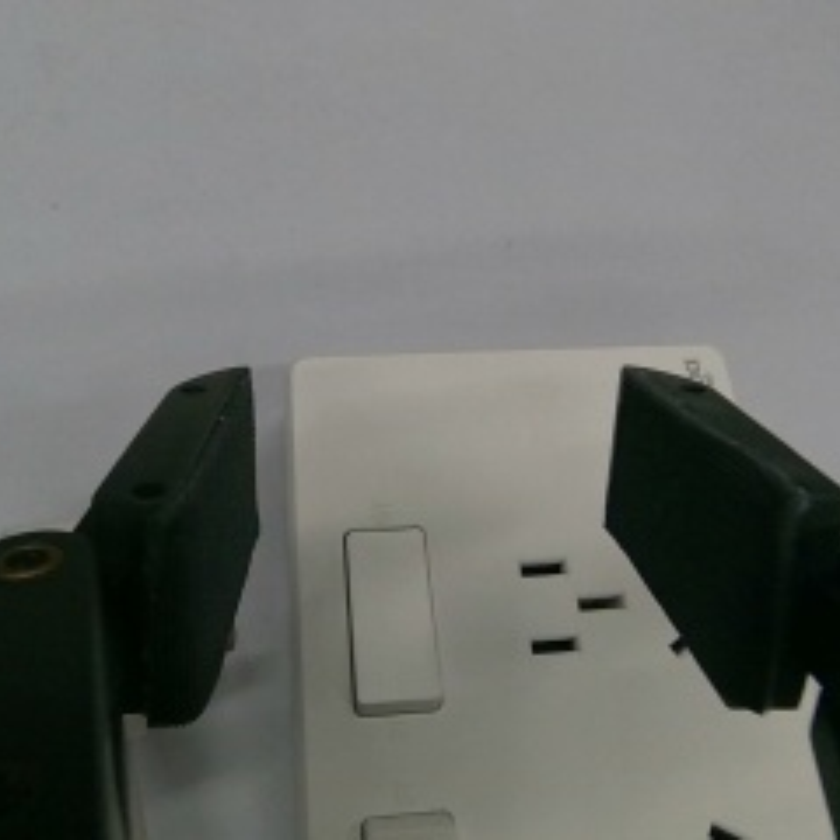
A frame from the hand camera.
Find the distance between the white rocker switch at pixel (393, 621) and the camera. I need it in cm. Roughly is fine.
12cm.
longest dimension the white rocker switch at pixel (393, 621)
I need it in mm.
29mm.
